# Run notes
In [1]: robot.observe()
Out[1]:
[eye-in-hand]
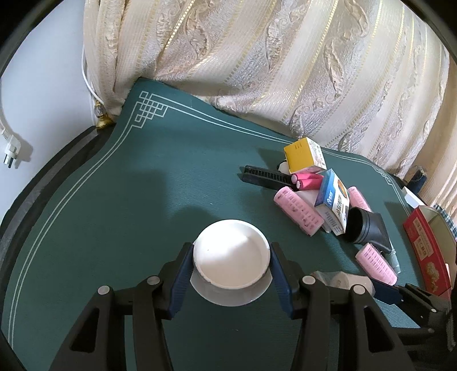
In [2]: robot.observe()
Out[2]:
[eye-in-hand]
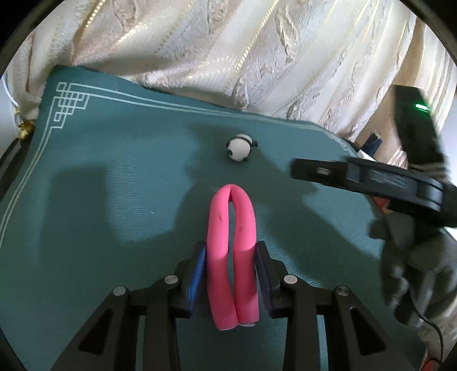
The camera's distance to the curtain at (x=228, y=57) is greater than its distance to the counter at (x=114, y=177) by 8.3 centimetres.
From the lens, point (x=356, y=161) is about 8.7 centimetres away.
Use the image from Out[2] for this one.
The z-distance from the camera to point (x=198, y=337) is 9.5 centimetres.
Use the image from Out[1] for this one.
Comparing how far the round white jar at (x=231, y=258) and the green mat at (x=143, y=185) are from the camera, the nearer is the round white jar.
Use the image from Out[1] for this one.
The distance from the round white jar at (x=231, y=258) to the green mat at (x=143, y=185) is 17.7 centimetres.
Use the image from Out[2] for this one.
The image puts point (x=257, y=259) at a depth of 10.0 centimetres.
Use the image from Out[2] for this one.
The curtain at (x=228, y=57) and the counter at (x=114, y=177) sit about 28.2 centimetres from each other.
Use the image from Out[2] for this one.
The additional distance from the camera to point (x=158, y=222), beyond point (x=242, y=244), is 3.8 centimetres.
